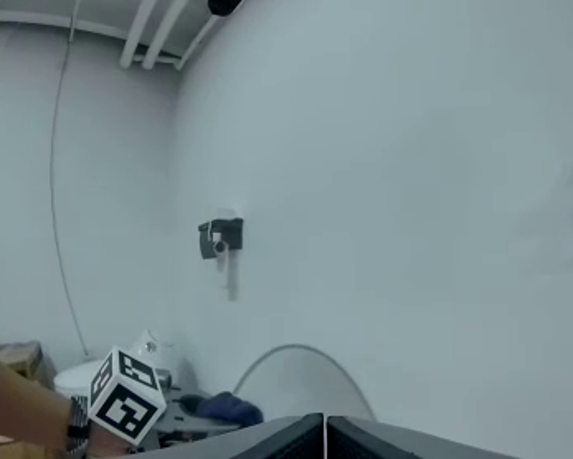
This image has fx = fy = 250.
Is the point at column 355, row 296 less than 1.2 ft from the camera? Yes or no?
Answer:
no
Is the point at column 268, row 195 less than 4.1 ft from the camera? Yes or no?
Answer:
yes
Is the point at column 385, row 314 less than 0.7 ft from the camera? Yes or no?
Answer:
no
